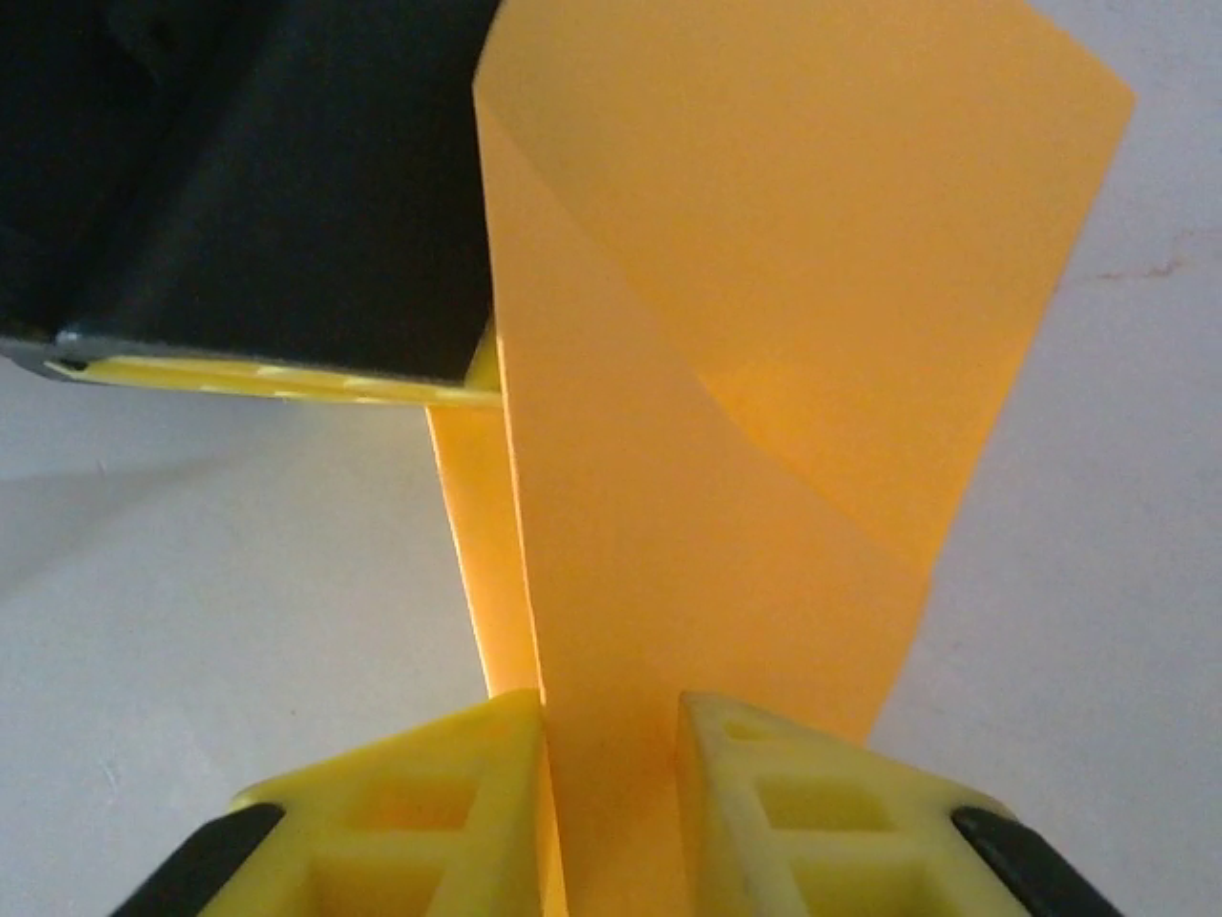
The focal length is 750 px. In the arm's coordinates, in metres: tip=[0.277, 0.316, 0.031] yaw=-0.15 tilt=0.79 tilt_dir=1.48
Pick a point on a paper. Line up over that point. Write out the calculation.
Paper: at (764, 325)
Going straight down, the gripper lands at: (618, 727)
Offset right in the image ≈ 0.023 m
Offset up in the image ≈ 0.061 m
Image right, in the arm's axes = (cos(yaw), sin(yaw)) = (cos(-0.15), sin(-0.15)) = (0.989, -0.149)
Image up, in the arm's axes = (-sin(yaw), cos(yaw)) = (0.149, 0.989)
Move = offset right · image right + offset up · image up = 0.023 · (0.989, -0.149) + 0.061 · (0.149, 0.989) = (0.032, 0.057) m
Goal = tip + move = (0.277, 0.316) + (0.032, 0.057) = (0.309, 0.373) m
Distance to move = √(0.032² + 0.057²) = 0.065 m
Lined up before the move (within 0.02 m)? 0.065 ≥ 0.02, so no
